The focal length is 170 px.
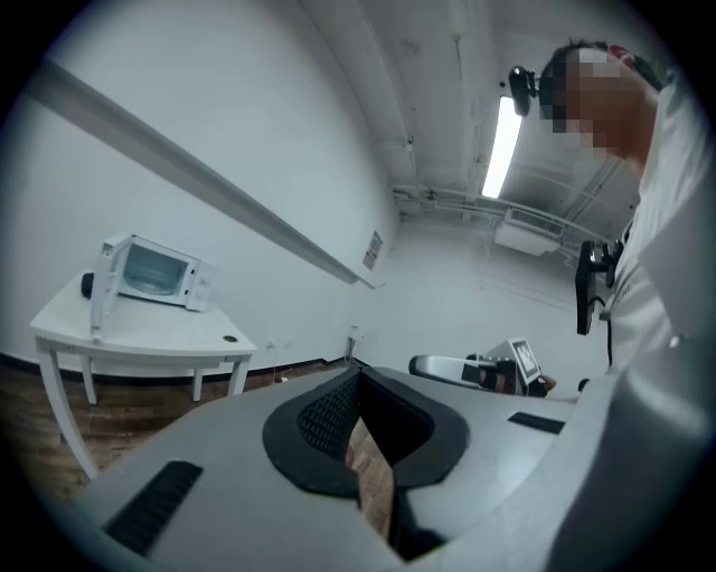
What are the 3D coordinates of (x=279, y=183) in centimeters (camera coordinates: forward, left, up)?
(104.3, 57.4, 74.0)

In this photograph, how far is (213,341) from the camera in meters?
0.518

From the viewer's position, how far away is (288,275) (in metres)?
1.560

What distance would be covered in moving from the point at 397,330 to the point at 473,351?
1318 mm

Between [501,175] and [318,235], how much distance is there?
2.036 meters

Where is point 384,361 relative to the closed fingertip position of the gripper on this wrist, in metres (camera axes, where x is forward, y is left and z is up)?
(2.677, -0.440, -1.273)

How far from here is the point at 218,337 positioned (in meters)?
0.564

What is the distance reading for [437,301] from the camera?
2741mm

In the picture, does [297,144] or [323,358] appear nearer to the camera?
[297,144]

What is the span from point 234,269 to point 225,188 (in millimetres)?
583

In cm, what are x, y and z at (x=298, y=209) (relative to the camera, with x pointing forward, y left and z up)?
(126.5, 49.4, 62.6)

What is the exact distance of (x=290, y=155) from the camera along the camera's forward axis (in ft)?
3.359

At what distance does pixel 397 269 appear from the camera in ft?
10.402

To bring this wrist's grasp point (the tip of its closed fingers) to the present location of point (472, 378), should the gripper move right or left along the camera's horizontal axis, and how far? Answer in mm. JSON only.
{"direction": "right", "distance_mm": 131}

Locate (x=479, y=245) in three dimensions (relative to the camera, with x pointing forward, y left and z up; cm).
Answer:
(269.7, -223.7, 75.7)

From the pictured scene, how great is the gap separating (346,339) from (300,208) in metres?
2.405

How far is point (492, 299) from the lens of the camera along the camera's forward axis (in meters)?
2.393

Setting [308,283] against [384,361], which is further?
[384,361]

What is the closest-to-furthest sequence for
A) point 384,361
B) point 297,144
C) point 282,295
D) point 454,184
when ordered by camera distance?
1. point 297,144
2. point 282,295
3. point 454,184
4. point 384,361

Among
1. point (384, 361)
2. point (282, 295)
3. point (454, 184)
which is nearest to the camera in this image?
point (282, 295)

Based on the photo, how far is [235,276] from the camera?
3.651 ft

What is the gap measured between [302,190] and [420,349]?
9.027 feet

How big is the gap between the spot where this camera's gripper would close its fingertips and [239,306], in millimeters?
1463

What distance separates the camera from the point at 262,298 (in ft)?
4.508

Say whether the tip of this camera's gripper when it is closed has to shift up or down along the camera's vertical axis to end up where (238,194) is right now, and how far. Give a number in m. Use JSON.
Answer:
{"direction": "up", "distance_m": 0.691}

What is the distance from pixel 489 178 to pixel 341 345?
326.3 cm

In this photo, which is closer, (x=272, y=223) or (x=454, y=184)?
(x=272, y=223)
